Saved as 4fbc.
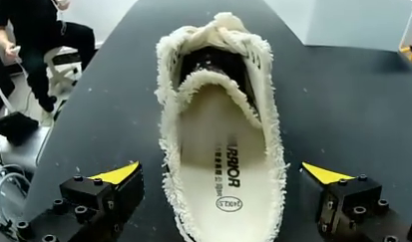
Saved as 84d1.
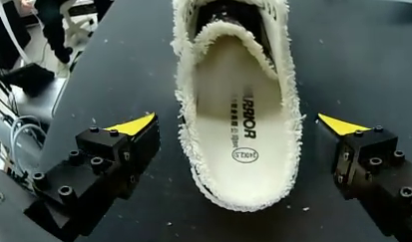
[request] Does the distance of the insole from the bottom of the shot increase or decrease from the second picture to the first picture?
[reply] decrease
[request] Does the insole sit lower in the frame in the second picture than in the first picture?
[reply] no
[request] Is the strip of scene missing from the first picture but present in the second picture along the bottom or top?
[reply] bottom
